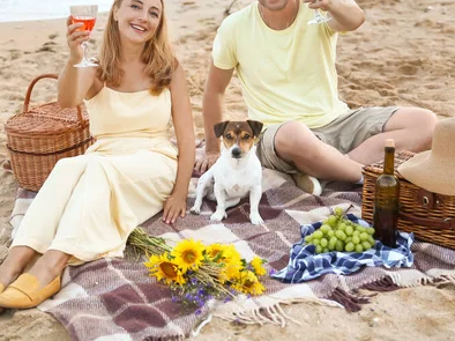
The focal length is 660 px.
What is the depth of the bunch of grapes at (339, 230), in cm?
318.0
